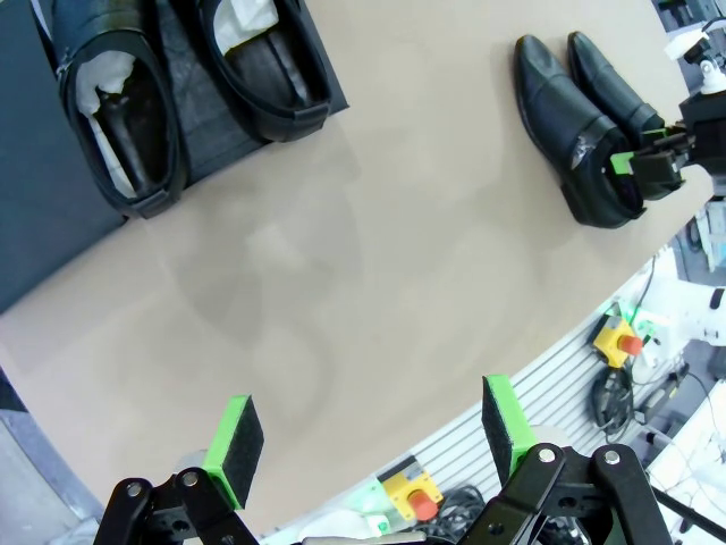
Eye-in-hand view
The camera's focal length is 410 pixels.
Judging by eye, the spot at pixel <372, 110> is 42.1 cm from the camera.
As the crow flies, the spot at pixel <229, 457> to the spot at pixel <425, 136> is 41.2 cm.
The spot at pixel <467, 396> and the spot at pixel <634, 21> sit about 72.3 cm from each other.
The spot at pixel <467, 396> is farther from the camera than the spot at pixel <229, 457> by 39.8 cm.
The distance from the spot at pixel <575, 63> to the spot at pixel <372, 110> is 31.4 cm.
The depth at the spot at pixel <425, 136> is 44.2 cm.
The spot at pixel <575, 63> sits 46.8 cm from the camera.
Looking through the camera, the spot at pixel <634, 21> is about 52.9 cm away.
